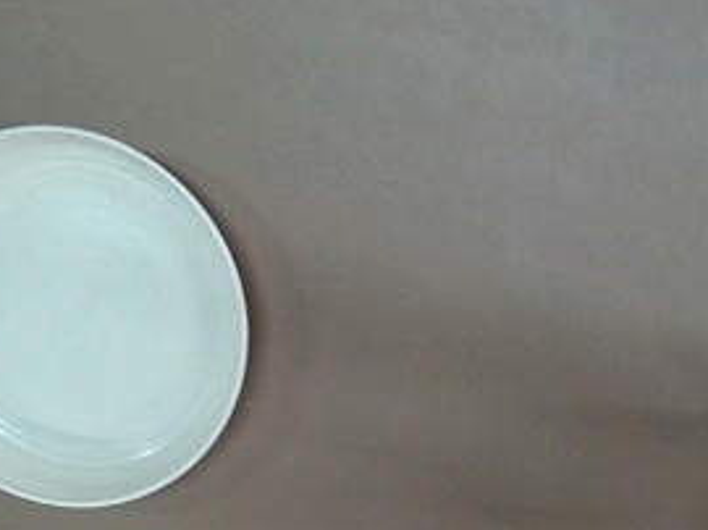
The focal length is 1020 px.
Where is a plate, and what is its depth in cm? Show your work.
Position in the image: (61, 297)
Endpoints: (62, 129), (62, 505)
Apparent size = 505 − 129 = 376 px
Real size ≈ 19.9 cm
Depth = focal length × real size ÷ apparent size = 1020 × 19.9 ÷ 376 = 54.0 cm
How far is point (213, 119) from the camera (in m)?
0.52
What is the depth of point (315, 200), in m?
0.52
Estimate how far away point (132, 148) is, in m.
0.52
